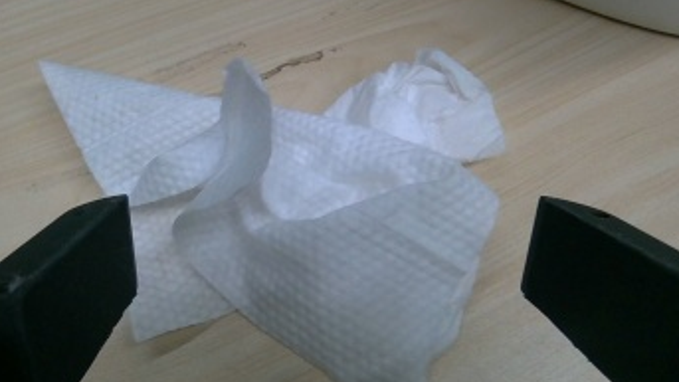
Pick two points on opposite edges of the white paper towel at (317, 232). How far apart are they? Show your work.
Real span ≈ 14.2 cm
Edges: (95, 175), (476, 274)
Span in pixels = √((476 - 95)² + (274 - 175)²) = 394 px
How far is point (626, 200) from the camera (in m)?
0.16
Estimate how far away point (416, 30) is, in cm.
20.7
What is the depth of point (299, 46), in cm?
20.4
